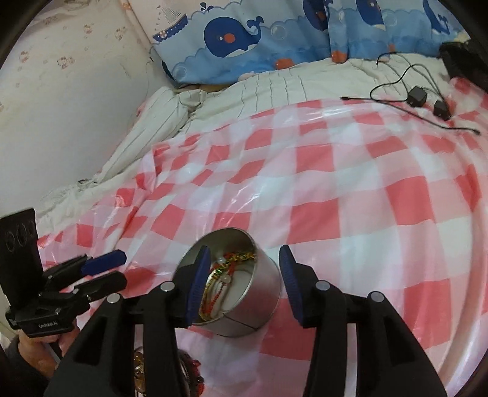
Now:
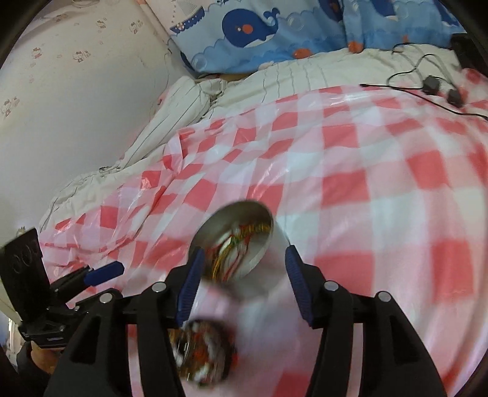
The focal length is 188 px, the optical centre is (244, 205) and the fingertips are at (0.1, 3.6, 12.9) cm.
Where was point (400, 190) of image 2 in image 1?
[375, 225]
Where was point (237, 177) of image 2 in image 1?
[205, 202]
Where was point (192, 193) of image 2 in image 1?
[161, 218]
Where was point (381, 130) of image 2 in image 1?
[359, 151]
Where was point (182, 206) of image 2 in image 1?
[151, 231]
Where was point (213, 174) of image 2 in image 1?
[182, 198]
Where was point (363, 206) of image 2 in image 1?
[333, 242]
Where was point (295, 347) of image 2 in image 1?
[257, 387]
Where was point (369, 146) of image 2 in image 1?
[345, 170]
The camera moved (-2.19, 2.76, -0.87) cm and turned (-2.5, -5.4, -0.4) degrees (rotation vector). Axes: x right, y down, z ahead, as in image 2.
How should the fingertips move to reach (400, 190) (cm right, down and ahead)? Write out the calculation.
In image 1: (375, 225)
Lens distortion: too large to triangulate
Depth by eye ≈ 14.0 cm
Right of the camera ≈ 15.6 cm
Down from the camera ≈ -1.4 cm
Offset = (right, down, depth) − fingertips = (15.6, -1.4, 14.0) − (0.1, 3.6, 12.9) = (15.5, -5.0, 1.1) cm
Between the fingers? no
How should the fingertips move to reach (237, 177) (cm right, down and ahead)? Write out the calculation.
In image 1: (205, 202)
Lens distortion: small
Without the rotation = (205, 202) rotated by (2.5, 5.4, 0.4) degrees = (223, 194)
Disparity in y = 194 − 177 = 17 px
Pixels from centre = 194 − 205 = -11 px
Depth = (focal length × move down − pixels from centre × move ahead) ÷ disparity = (188 × 2.76 − (-11) × (-0.87)) ÷ 17 = (518.88 − 9.57) ÷ 17 = 509.31 ÷ 17 = 30.0 cm
Right of the camera = (x − centre x) × depth ÷ focal length = (237 − 244) × 30.0 ÷ 188 = -1.1 cm
Down from the camera = (y − centre y) × depth ÷ focal length = (177 − 205) × 30.0 ÷ 188 = -4.5 cm
Offset = (right, down, depth) − fingertips = (-1.1, -4.5, 30.0) − (0.1, 3.6, 12.9) = (-1.2, -8.1, 17.1) cm
Between the fingers? no
